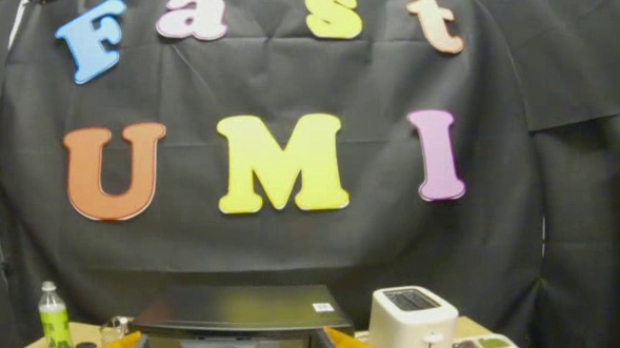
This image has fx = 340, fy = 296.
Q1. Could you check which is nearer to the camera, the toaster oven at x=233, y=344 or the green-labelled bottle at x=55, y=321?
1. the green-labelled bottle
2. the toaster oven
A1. 2

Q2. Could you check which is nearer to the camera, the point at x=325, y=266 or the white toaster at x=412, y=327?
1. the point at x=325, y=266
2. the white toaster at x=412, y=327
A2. 2

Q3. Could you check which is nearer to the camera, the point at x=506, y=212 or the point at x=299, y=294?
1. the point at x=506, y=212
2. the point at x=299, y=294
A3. 2

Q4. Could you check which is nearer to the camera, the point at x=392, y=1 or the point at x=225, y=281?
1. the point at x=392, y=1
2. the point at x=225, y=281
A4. 2

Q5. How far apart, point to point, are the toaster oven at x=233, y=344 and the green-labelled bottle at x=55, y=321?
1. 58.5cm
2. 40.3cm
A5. 2

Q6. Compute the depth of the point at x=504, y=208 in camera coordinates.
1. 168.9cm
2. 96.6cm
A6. 2

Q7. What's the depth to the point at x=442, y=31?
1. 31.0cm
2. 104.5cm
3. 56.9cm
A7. 2

